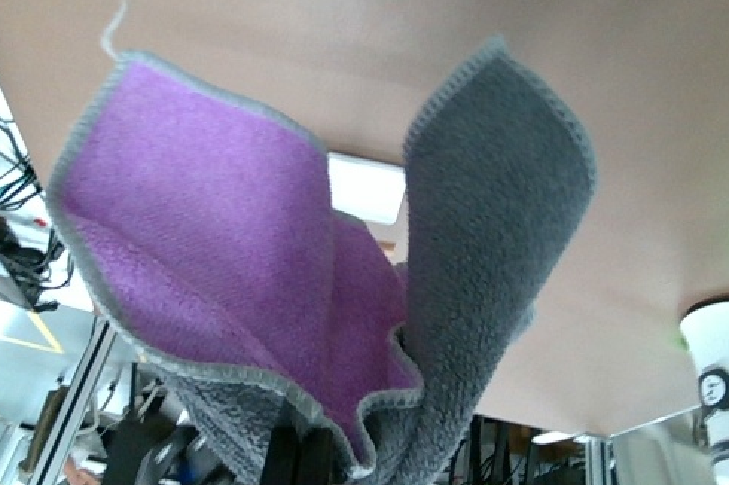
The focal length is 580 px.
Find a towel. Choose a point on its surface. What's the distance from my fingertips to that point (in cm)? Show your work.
Where the fingertips would meet: at (303, 456), depth: about 16.4 cm
Towel: at (264, 302), depth: about 18.4 cm
Ahead = object depth - fingertip depth = 18.4 - 16.4 = 2.0 cm
Right of the fingertips: about -1.4 cm
Down from the fingertips: about -4.2 cm
Distance = sqrt(ahead^2 + right^2 + down^2) = sqrt(2.0^2 + (-1.4)^2 + (-4.2)^2) = 4.9 cm
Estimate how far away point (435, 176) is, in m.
0.169
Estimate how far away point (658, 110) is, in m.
0.527
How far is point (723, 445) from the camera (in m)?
0.695
